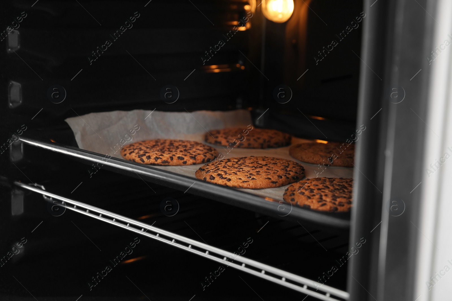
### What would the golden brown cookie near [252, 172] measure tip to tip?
10.4 cm.

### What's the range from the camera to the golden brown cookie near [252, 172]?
63.2 cm.

